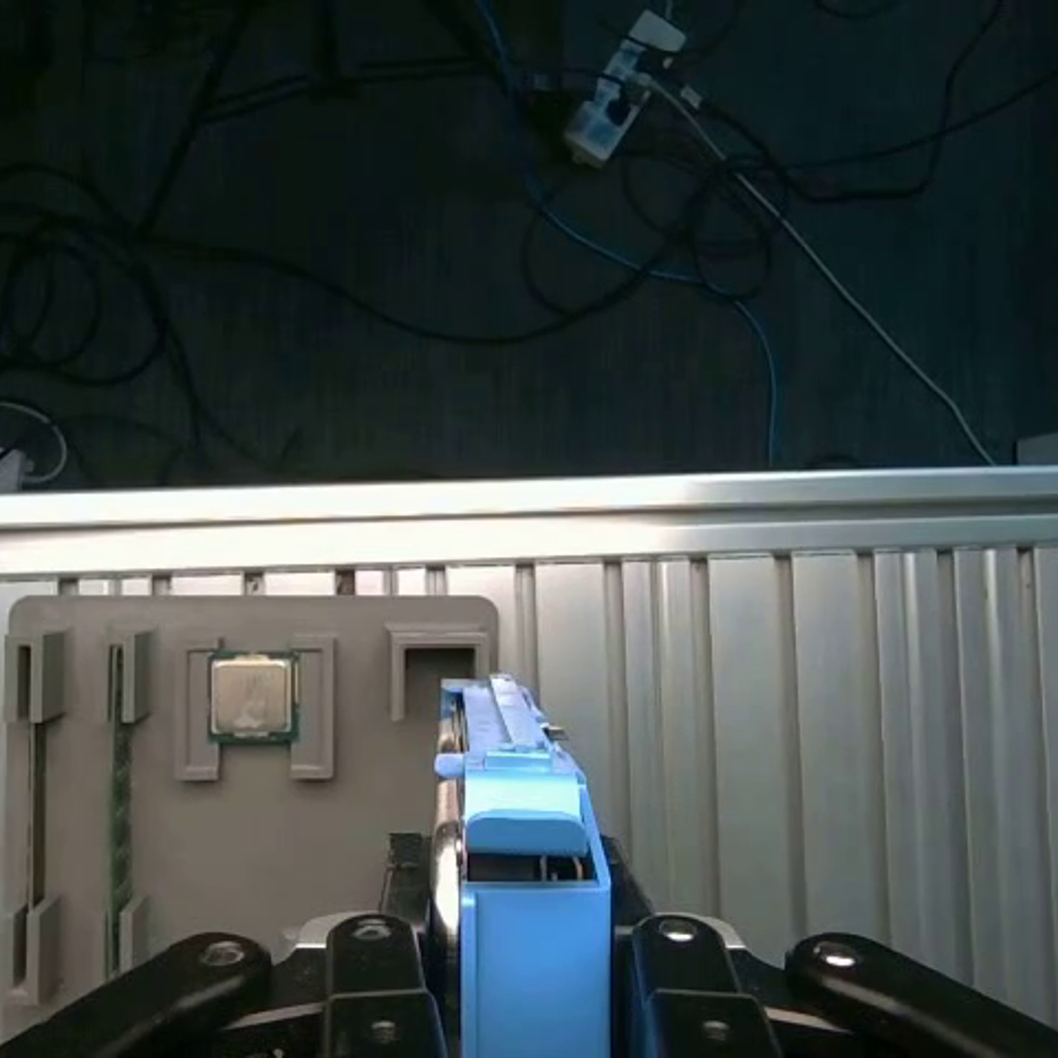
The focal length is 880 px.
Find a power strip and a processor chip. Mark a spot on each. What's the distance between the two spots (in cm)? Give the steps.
Power strip: pixel (600, 122), depth ≈ 120.1 cm
Processor chip: pixel (254, 684), depth ≈ 35.8 cm
Offset in the image plane ≈ 69.9 cm
Depth offset = 120.1 - 35.8 = 84.3 cm
Straight-line distance = sqrt(offset in the image plane^2 + depth offset^2) = sqrt(69.9^2 + 84.3^2) = 109.5 cm
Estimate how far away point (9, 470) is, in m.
1.159
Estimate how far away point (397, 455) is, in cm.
118.9
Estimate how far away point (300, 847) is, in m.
0.367
